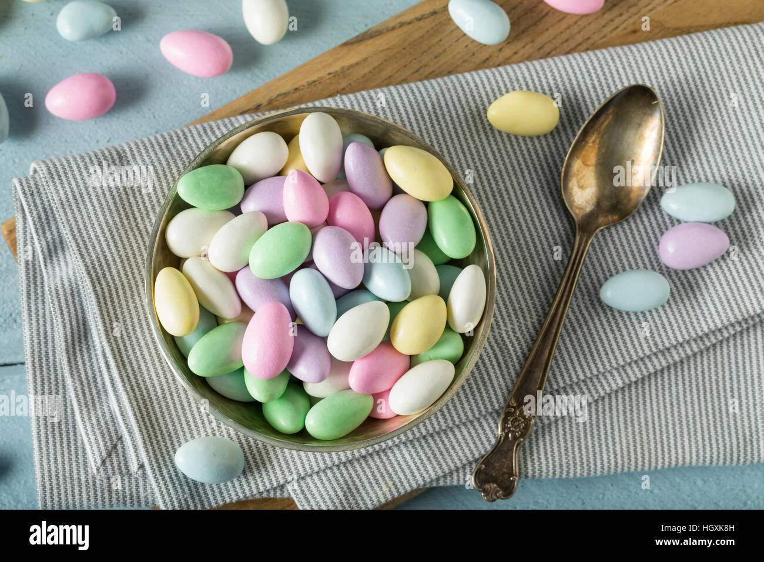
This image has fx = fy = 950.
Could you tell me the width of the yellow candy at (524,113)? around 1.6 centimetres
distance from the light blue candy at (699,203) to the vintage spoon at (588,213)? around 3.9 centimetres
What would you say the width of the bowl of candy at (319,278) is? around 10.9 centimetres
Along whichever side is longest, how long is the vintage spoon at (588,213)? around 15.9 centimetres
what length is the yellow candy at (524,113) around 2.5 centimetres
